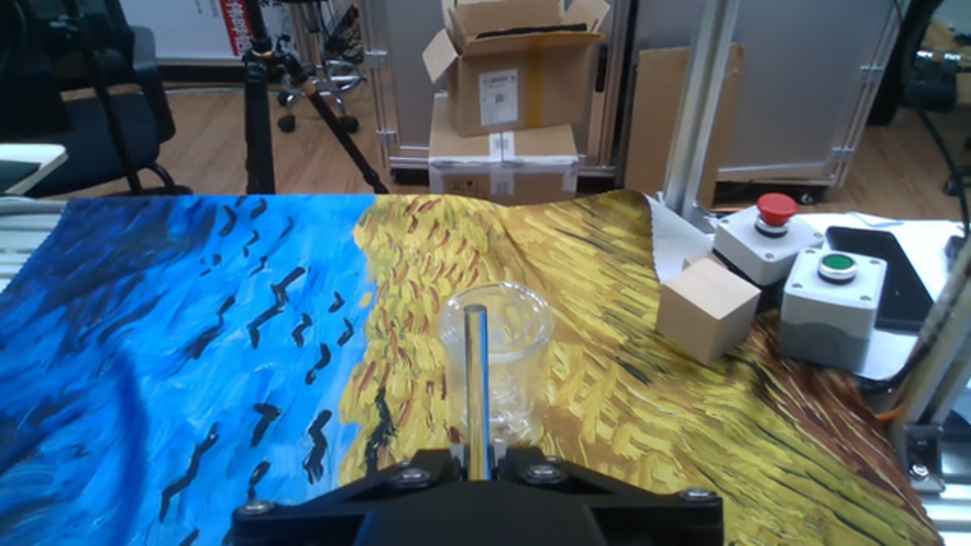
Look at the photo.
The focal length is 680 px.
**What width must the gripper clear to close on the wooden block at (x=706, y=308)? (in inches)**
3.5 in

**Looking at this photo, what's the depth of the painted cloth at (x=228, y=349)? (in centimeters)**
62.1 cm

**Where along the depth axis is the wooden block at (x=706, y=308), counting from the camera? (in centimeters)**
57.6 cm

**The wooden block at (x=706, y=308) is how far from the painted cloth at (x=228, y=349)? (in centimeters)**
42.2 cm

